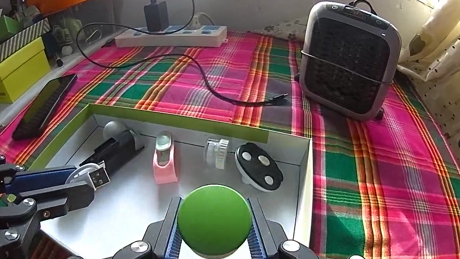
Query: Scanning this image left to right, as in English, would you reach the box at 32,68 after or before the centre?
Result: before
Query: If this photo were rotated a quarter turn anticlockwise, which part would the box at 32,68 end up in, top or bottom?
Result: bottom
